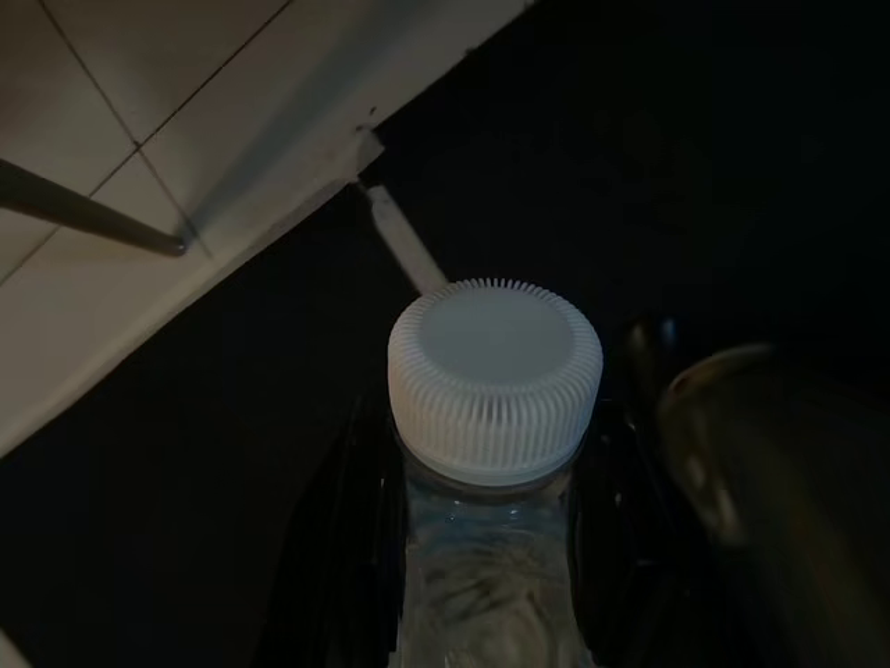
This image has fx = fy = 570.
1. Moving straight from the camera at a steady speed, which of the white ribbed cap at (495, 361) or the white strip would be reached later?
The white strip.
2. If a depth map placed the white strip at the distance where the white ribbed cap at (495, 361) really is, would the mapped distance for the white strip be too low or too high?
Too low.
